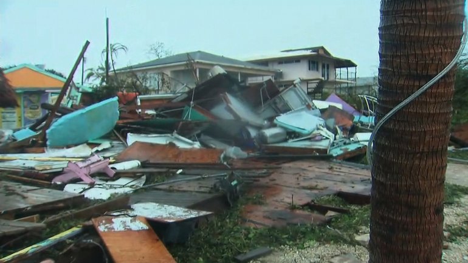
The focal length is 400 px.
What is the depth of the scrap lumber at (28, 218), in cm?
356.1
